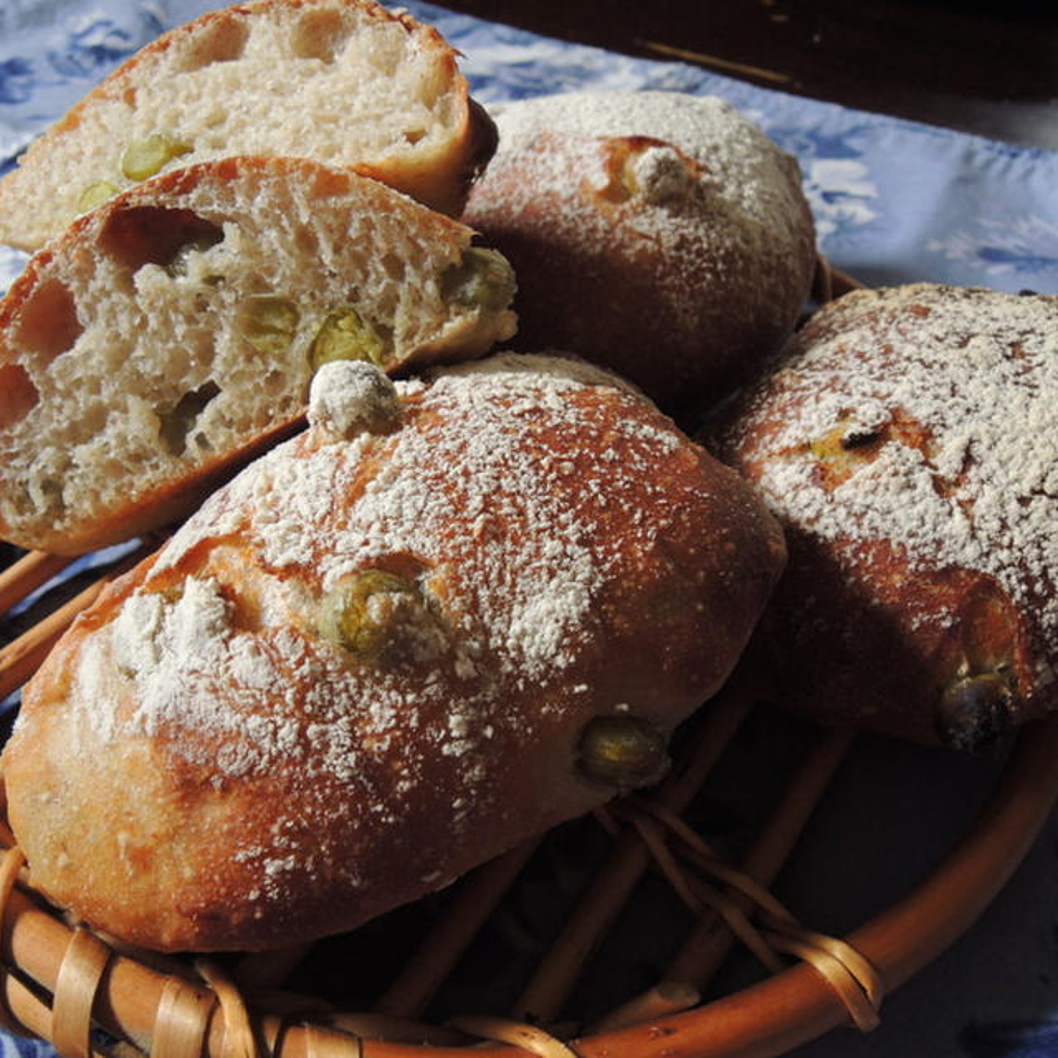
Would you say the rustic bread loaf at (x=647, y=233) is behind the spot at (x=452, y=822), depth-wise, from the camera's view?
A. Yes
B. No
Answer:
A.
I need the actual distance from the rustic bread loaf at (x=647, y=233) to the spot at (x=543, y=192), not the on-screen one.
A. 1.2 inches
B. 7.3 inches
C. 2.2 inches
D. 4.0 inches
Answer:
A.
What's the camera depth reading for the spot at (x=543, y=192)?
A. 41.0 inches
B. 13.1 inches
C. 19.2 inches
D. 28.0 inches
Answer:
C.
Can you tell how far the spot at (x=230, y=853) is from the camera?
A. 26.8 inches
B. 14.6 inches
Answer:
B.
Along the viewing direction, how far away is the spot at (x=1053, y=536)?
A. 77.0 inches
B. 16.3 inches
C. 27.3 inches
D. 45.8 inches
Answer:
B.
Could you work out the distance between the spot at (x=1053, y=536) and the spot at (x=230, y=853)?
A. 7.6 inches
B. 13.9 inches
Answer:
A.
